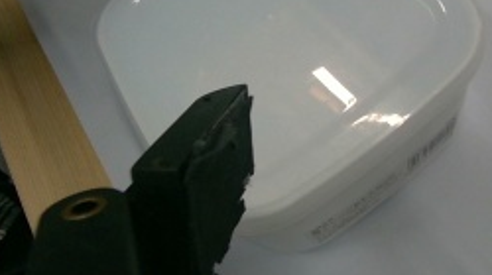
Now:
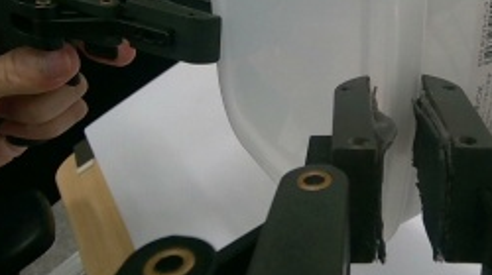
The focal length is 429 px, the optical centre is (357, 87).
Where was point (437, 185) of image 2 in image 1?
on the gripper
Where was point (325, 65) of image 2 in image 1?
out of view
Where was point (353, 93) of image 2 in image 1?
moved
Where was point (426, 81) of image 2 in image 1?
moved
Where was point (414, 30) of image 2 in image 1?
out of view
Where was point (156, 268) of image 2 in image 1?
on the gripper
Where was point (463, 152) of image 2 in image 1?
on the gripper
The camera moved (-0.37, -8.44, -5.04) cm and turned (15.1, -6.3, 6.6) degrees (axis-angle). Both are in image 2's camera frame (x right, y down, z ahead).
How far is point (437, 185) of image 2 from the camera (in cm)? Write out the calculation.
Match in image 1: it moves with the camera, so can't triangulate
Estimated depth ≈ 8.4 cm
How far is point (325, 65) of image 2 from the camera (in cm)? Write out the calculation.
Match in image 1: out of view, so can't triangulate
Estimated depth ≈ 15.9 cm
